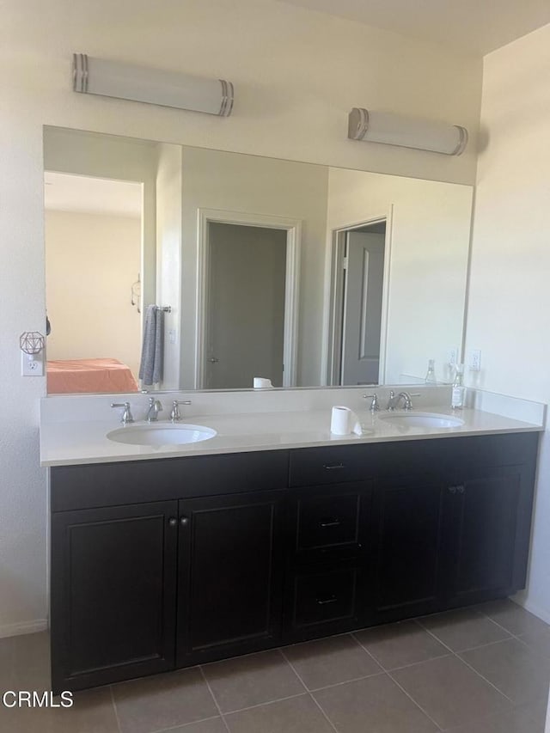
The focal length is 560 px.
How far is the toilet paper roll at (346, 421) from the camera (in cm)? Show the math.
Edges: (330, 427), (361, 427)
Real size ≈ 12.6 cm
Size in the image = 361 − 330 = 31 px
Distance from the camera = focal length × real size / size in the image = 560 × 12.6 / 31 = 227.6 cm
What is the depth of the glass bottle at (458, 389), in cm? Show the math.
Edges: (460, 364), (457, 409)
Real size ≈ 23.2 cm
Size in the image = √((460 − 457)² + (409 − 364)²) = 45 px
Distance from the camera = focal length × real size / size in the image = 560 × 23.2 / 45 = 288.7 cm
